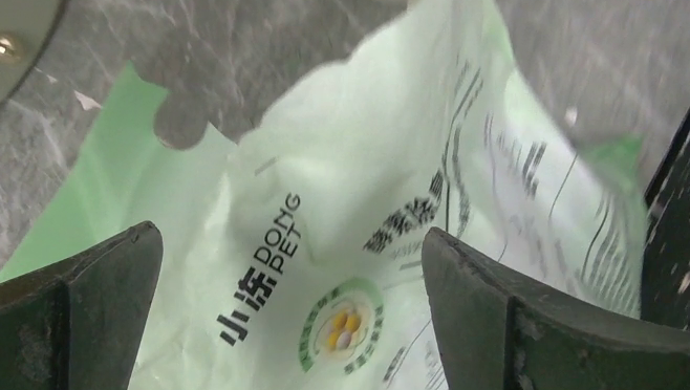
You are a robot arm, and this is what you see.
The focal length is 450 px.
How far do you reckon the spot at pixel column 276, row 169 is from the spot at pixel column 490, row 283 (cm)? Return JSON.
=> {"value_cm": 10.6}
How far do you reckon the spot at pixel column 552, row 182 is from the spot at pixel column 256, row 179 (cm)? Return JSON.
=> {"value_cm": 16.0}
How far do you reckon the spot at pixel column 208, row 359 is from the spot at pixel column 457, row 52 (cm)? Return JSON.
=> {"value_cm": 16.0}
